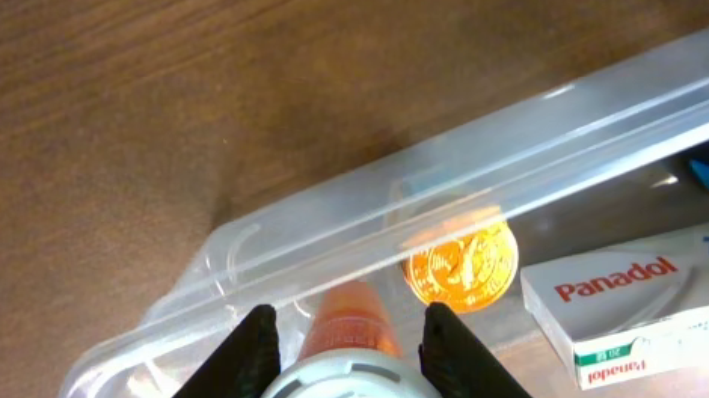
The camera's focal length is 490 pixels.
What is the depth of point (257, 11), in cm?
19.7
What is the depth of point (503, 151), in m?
0.215
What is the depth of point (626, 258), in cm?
20.9
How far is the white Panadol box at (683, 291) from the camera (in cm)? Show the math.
Real size ≈ 5.3 cm
Opposite edges: (670, 234), (700, 360)
Apparent size = √((700 - 670)² + (360 - 234)²) = 130 px
Distance = focal length × real size / apparent size = 490 × 5.3 / 130 = 20.0 cm
